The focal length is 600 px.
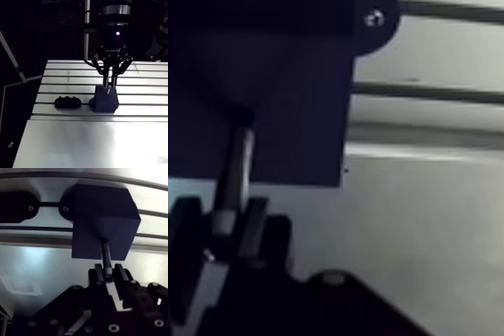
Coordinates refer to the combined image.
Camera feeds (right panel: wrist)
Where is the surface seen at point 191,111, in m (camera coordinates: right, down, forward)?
(-0.049, -0.019, 0.201)

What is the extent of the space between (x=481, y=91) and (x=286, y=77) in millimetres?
133

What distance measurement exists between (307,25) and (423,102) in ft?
0.418

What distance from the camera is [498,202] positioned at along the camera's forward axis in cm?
34.1

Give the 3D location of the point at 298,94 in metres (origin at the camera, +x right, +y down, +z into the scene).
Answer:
(-0.012, -0.024, 0.195)

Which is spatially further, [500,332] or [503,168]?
[500,332]

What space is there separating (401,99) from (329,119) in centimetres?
9.9

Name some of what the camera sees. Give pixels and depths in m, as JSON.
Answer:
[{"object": "rounded ear", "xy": [371, 10], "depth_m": 0.239}]

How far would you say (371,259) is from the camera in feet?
1.281

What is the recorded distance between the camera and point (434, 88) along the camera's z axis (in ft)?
0.958

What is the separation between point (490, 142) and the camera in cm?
30.9

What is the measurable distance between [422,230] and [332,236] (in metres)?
0.055

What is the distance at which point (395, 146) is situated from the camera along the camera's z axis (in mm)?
307

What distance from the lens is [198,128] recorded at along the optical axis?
0.208 m

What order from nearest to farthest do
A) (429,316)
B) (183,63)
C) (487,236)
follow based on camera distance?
(183,63) < (487,236) < (429,316)

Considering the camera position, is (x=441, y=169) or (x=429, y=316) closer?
(x=441, y=169)

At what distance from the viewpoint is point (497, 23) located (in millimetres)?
256

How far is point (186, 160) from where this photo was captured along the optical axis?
0.221m
